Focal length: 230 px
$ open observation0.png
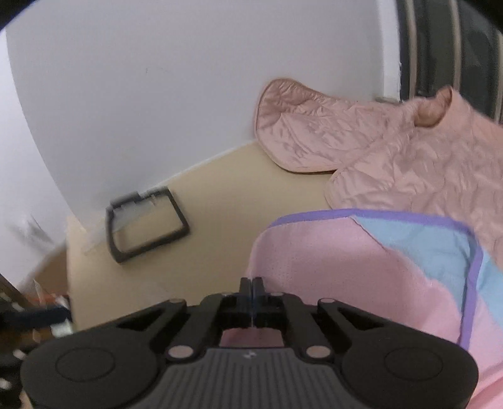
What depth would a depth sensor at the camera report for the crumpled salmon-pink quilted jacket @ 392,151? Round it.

27 centimetres.

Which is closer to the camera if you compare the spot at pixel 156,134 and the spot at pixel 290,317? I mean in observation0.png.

The spot at pixel 290,317.

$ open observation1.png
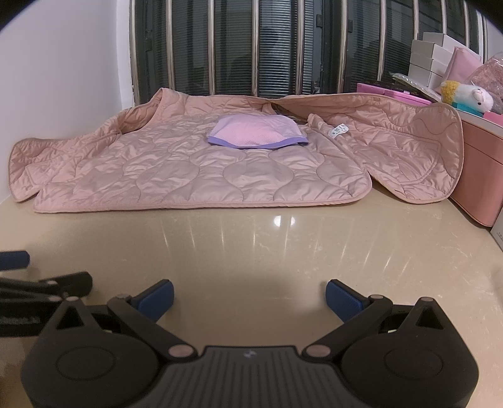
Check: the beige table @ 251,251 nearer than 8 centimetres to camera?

No.

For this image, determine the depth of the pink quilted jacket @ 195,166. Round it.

30 centimetres.

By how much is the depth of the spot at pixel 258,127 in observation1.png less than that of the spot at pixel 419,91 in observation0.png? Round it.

8 centimetres.

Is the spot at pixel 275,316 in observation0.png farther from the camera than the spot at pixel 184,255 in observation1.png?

No.

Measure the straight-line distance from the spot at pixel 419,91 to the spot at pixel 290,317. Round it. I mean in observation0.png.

74 centimetres.

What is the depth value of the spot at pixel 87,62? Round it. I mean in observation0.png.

17 centimetres.

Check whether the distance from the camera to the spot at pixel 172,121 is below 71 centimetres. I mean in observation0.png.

Yes.

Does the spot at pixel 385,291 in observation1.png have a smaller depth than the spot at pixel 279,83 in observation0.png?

Yes.

